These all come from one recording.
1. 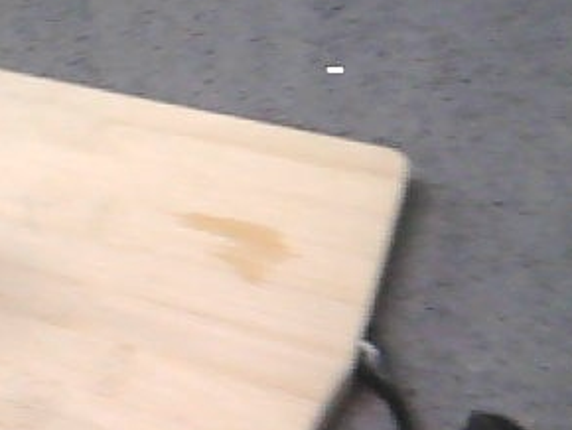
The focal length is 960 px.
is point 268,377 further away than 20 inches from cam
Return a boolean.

False

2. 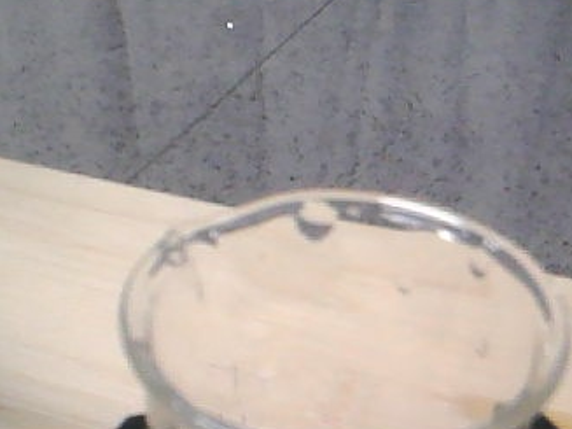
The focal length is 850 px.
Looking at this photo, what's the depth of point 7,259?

Roughly 9.9 inches.

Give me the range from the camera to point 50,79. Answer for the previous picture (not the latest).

It's about 15.6 inches away.

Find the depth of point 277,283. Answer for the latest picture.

Roughly 4.7 inches from the viewpoint.

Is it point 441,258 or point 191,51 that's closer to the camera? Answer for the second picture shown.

Closer: point 441,258

